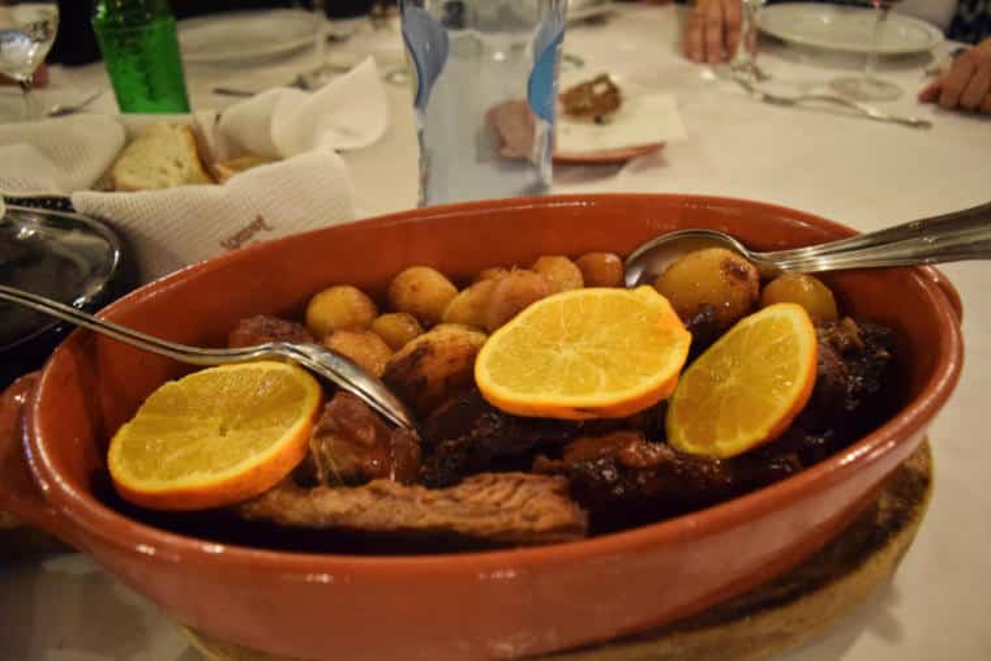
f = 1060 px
Taking the orange slice near [217, 437] as the closer one, how much farther is the fork near [835, 101]?
Approximately 47.3 cm.
Between the cooked meat slice near [434, 507] and the roasted potato near [434, 367], what's closest to the camera?
Pretty sure it's the cooked meat slice.
Give the 3D distance separating the fork near [835, 101] and the cooked meat slice near [434, 507].
Somewhere around 63.8 cm.
Okay, the spot at [219, 218] versus the spot at [520, 168]: which one's closer to the camera?
The spot at [219, 218] is closer.
